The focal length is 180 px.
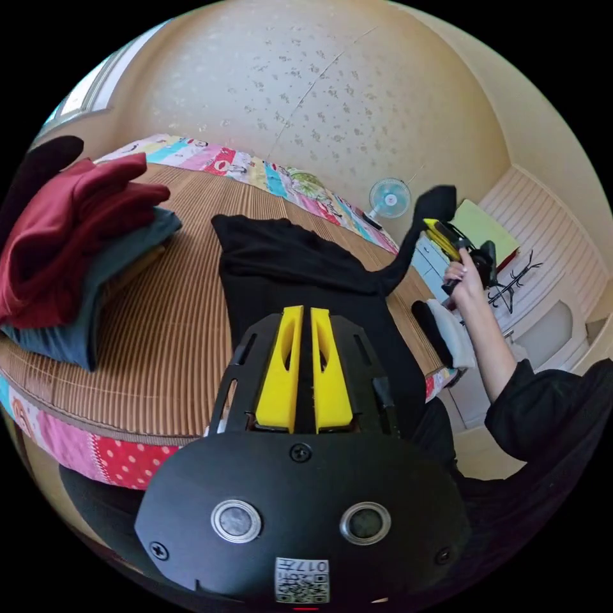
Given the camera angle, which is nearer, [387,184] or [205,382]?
[205,382]

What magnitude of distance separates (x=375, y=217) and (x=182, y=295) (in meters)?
1.774

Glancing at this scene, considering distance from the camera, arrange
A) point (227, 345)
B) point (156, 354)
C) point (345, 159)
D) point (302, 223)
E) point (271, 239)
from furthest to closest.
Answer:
1. point (345, 159)
2. point (302, 223)
3. point (271, 239)
4. point (227, 345)
5. point (156, 354)

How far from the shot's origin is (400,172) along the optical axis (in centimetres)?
132.5

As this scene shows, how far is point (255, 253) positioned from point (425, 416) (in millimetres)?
662

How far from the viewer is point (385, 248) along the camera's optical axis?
1167 millimetres

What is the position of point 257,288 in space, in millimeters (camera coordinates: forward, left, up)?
(320, 94, 43)

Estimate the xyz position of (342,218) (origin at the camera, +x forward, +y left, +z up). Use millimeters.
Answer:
(1055, -216, 602)

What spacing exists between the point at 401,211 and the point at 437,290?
1.122m

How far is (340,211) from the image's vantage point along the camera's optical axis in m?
1.147

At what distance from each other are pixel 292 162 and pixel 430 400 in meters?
1.742

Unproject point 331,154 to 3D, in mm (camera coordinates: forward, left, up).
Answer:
(1146, -185, 1316)

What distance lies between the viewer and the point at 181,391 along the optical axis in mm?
165

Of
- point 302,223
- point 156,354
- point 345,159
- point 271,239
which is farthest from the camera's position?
point 345,159

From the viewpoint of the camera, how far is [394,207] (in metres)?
1.328

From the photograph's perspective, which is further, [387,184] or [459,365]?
[387,184]

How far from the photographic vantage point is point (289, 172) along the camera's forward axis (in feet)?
3.689

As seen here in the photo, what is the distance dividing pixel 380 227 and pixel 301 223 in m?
1.154

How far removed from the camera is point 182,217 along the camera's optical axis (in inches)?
13.11

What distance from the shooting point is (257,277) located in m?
0.334

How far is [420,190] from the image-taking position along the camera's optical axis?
1.516m

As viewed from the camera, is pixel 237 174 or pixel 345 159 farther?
pixel 345 159

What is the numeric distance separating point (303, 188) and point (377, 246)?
2.044 ft
